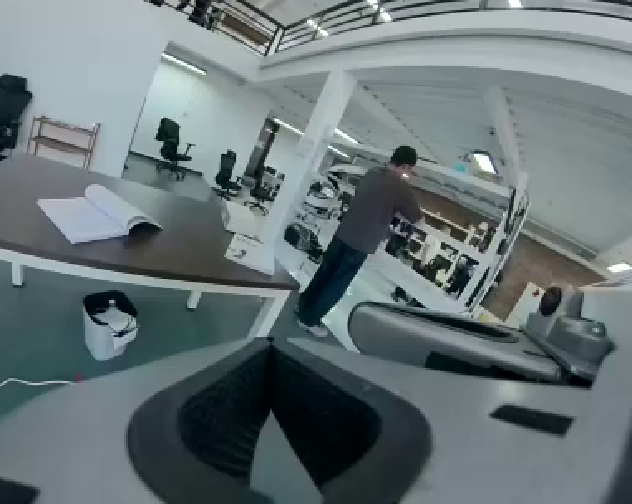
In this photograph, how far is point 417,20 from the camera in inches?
66.30

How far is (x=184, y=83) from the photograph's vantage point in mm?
4253

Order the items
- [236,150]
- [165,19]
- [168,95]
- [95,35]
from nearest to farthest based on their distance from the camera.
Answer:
[95,35] < [165,19] < [168,95] < [236,150]

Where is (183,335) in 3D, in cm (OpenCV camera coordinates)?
(-77.0, 52.7, 134.5)

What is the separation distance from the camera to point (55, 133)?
1611 mm

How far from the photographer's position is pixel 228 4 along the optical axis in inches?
121.94

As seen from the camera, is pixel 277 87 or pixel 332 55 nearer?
pixel 332 55

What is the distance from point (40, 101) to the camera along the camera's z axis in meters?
1.352

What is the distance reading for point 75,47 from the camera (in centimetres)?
132.3

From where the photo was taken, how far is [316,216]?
267.7 centimetres

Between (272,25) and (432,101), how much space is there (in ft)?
15.091

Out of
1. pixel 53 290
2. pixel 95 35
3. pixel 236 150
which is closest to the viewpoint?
pixel 53 290

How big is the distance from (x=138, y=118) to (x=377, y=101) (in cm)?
353.4

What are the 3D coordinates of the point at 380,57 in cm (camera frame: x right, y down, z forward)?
(74.1, -192.0, 209.8)

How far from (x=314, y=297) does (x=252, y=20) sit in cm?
526.0

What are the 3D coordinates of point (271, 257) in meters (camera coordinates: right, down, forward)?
(-0.182, 0.026, 1.021)

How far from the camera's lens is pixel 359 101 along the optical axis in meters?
3.437

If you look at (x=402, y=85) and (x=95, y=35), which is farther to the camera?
(x=402, y=85)

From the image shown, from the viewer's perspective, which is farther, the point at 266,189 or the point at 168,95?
the point at 266,189

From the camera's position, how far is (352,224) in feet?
5.931

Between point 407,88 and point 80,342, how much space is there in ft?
13.540

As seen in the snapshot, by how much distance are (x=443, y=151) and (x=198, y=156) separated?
5.452 metres

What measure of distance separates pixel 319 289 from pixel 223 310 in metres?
0.774
